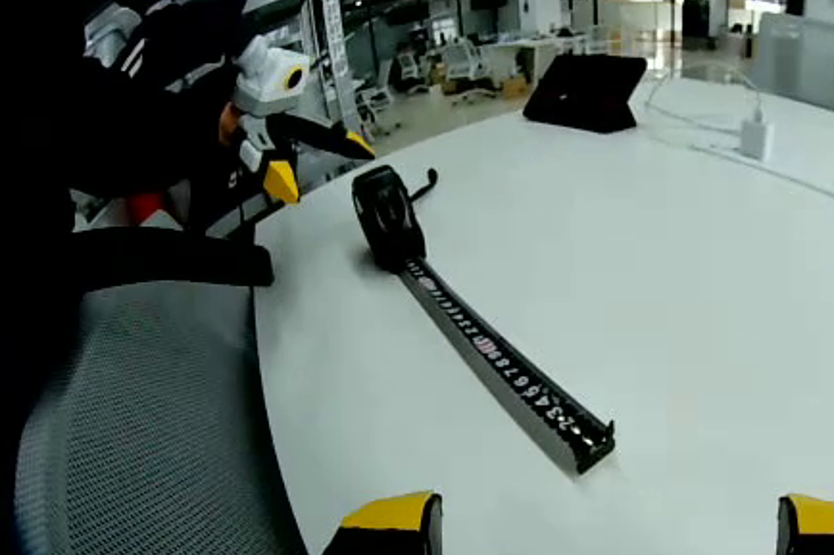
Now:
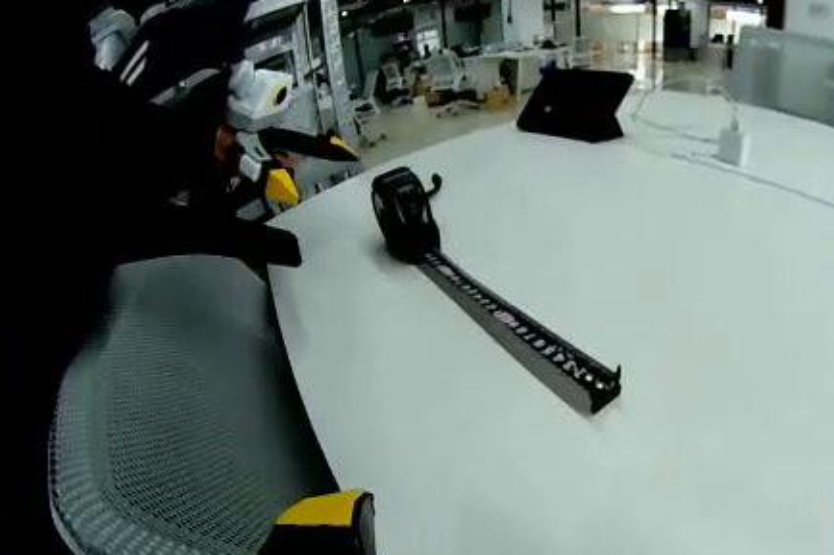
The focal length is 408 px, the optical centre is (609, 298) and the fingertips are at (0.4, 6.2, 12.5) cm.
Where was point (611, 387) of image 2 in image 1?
[601, 444]
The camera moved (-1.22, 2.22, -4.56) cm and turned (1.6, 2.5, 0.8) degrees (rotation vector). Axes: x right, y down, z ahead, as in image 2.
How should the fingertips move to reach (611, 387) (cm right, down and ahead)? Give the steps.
Match in image 1: (601, 444)
Lens distortion: small
With the camera's turn undone = (601, 444) rotated by (-1.6, -2.5, -0.8) degrees = (585, 457)
Shift in y = 457 − 387 = 70 px
Pixels from centre = 457 − 298 = 159 px
Depth = (focal length × move down − pixels from centre × move ahead) / shift = (408 × 2.22 − 159 × (-4.56)) / 70 = (905.76 − (-725.04)) / 70 = 1630.8 / 70 = 23.3 cm
Right of the camera = (x − centre x) × depth / focal length = (611 − 609) × 23.3 / 408 = 0.1 cm
Down from the camera = (y − centre y) × depth / focal length = (387 − 298) × 23.3 / 408 = 5.1 cm
From the fingertips = (right, down, depth) − fingertips = (0.1, 5.1, 23.3) − (0.4, 6.2, 12.5) = (-0.3, -1.1, 10.8) cm
If I closed now, would that point be between the fingertips? no
